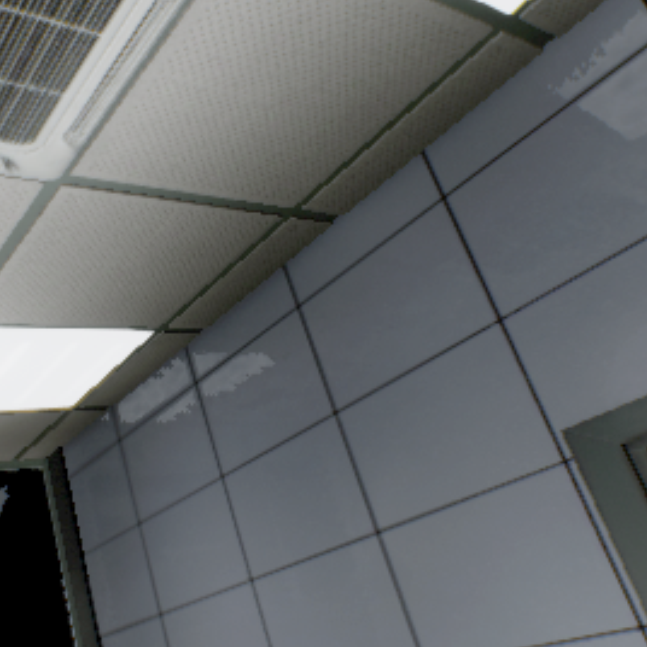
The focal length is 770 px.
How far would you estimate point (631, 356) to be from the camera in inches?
94.4

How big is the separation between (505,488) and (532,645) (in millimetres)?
487

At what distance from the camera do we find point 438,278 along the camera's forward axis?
286 cm

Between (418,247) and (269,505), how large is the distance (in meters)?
1.34

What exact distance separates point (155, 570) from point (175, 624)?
0.29 metres

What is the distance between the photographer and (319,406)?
324 centimetres

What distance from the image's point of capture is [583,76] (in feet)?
8.24

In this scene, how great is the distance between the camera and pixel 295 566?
332cm

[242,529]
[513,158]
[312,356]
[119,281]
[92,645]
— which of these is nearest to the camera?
[513,158]

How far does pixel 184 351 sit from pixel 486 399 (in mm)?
1730

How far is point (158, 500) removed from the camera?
404cm

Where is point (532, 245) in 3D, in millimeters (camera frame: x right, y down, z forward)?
(641, -251, 2614)

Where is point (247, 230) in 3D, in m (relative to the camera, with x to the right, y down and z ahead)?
(-0.31, -0.36, 3.00)

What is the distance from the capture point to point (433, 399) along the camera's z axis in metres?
2.86

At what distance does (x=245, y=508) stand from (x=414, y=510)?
959 millimetres

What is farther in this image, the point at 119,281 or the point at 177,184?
the point at 119,281

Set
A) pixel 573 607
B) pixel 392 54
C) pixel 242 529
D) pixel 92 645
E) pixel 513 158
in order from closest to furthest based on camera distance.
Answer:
pixel 392 54 < pixel 573 607 < pixel 513 158 < pixel 242 529 < pixel 92 645

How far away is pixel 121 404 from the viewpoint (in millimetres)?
4315

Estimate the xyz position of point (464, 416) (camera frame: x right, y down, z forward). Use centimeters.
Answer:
(46, 32, 277)

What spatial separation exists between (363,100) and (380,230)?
0.66 meters

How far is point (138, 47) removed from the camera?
185cm

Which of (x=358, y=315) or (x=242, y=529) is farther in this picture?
(x=242, y=529)

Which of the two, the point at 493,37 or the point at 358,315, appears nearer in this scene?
the point at 493,37
